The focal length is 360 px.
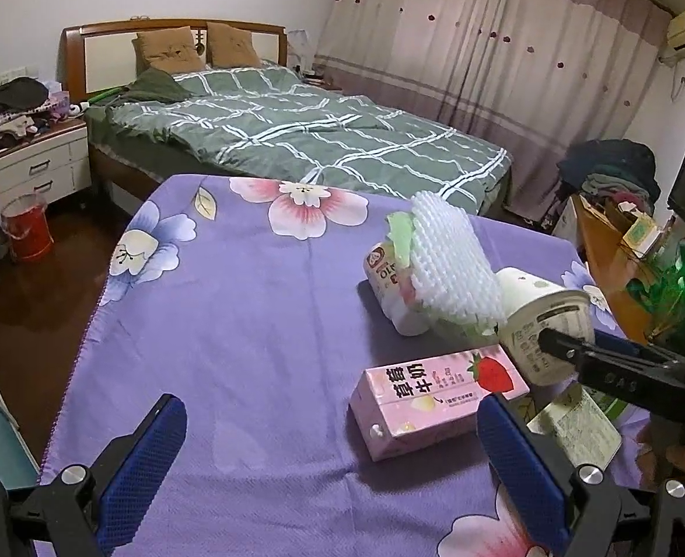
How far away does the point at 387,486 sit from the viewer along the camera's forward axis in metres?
0.196

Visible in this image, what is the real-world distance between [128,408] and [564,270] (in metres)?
0.583

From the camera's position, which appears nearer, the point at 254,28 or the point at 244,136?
the point at 244,136

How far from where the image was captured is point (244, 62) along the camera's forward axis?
7.258 feet

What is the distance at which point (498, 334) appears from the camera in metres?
0.269

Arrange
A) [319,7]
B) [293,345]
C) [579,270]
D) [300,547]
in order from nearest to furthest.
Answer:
[300,547]
[293,345]
[579,270]
[319,7]

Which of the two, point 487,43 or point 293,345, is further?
point 487,43

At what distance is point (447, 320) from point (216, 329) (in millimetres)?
175

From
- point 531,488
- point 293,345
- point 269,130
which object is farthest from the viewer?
point 269,130

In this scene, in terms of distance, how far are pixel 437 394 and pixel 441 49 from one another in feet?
11.086

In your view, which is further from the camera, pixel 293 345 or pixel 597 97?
pixel 597 97

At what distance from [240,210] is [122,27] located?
7.173 ft

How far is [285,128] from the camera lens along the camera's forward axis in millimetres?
1303

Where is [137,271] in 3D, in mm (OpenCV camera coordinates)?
(-189, -9, 294)

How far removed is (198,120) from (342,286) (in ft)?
4.142

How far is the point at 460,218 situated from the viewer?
331mm

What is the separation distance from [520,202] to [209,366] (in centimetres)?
320.4

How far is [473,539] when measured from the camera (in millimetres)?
172

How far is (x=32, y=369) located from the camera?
2.931 ft

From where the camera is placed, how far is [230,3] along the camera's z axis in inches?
80.93

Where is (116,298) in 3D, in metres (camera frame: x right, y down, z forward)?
(-0.195, 0.015, 0.267)

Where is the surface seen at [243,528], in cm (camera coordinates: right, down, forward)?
(-5.3, 13.6, 15.6)

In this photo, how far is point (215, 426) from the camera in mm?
203
